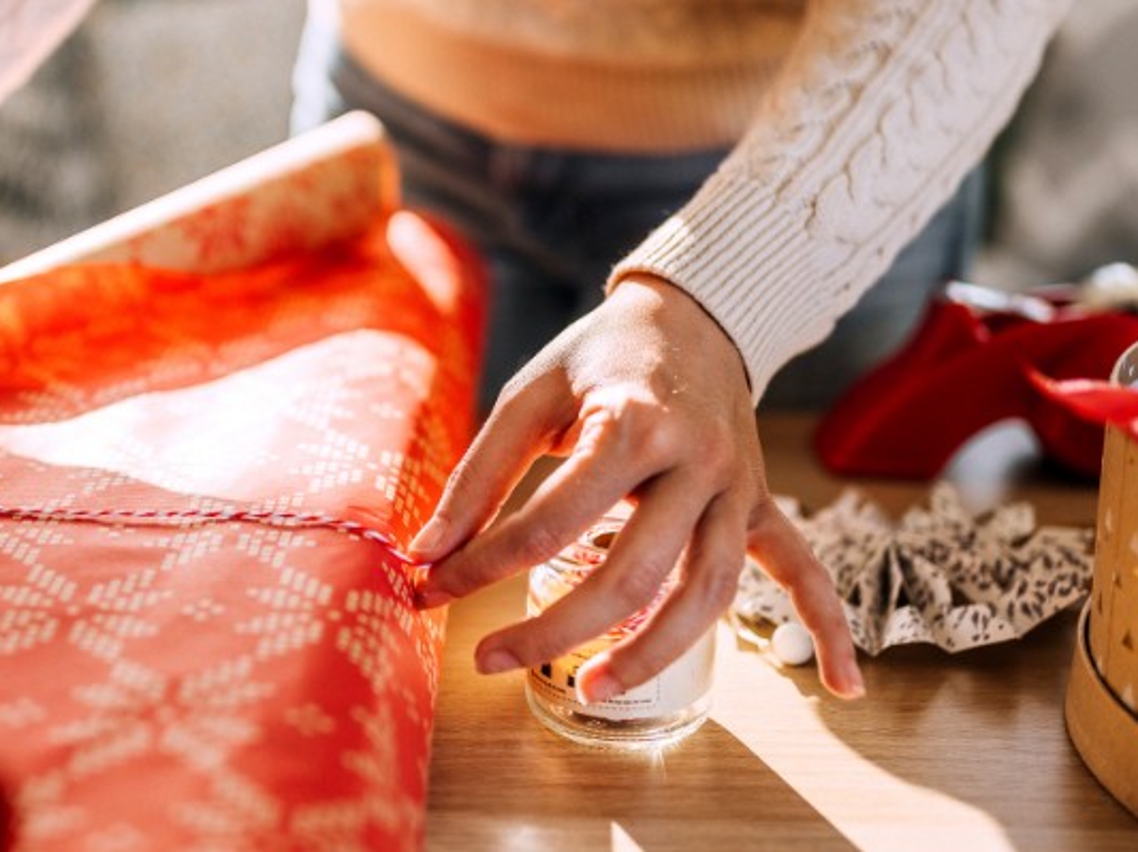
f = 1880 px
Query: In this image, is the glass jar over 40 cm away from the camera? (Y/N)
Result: Y
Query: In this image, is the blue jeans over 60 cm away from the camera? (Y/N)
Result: Y
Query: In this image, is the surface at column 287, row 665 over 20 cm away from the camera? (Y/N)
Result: Y
